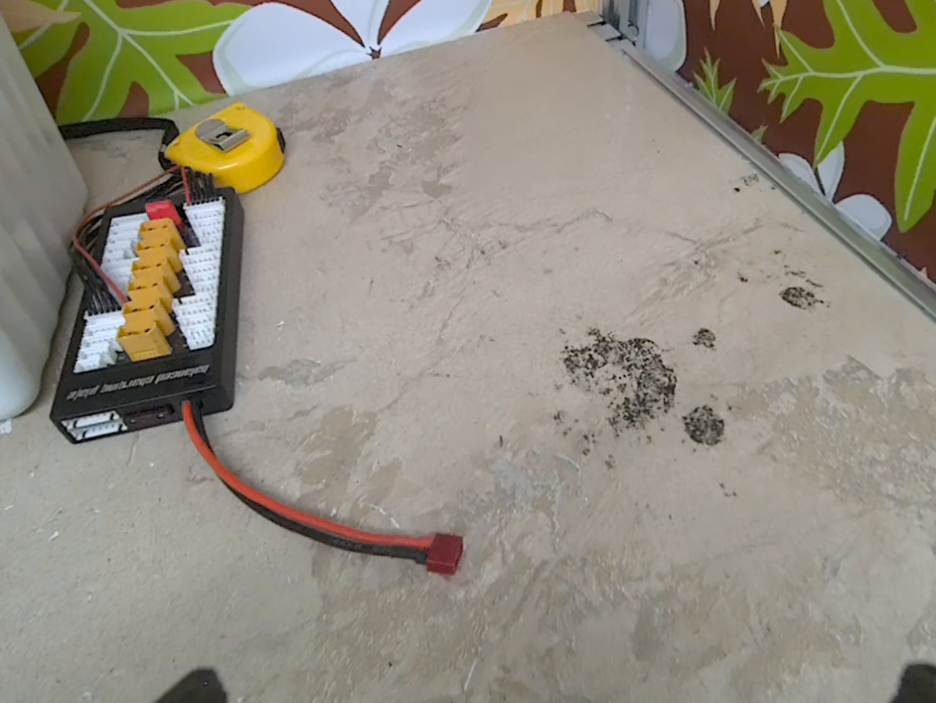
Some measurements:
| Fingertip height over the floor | 143 millimetres |
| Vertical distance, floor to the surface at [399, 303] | 0 millimetres |
